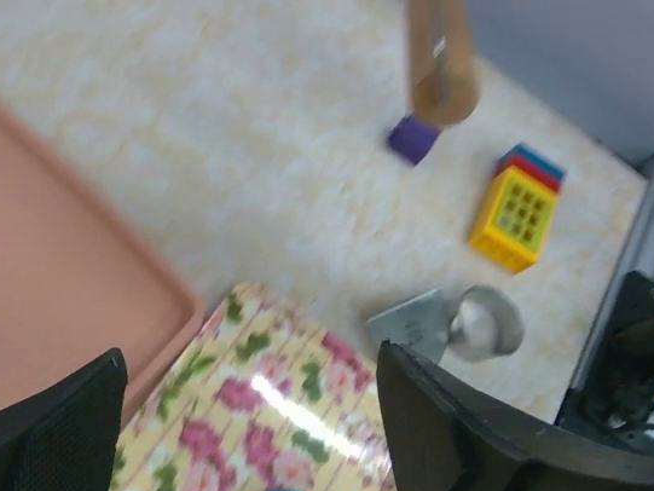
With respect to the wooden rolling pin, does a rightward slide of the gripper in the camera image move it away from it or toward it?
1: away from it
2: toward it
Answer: 2
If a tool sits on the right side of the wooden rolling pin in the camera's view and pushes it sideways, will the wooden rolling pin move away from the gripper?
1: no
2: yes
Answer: 1
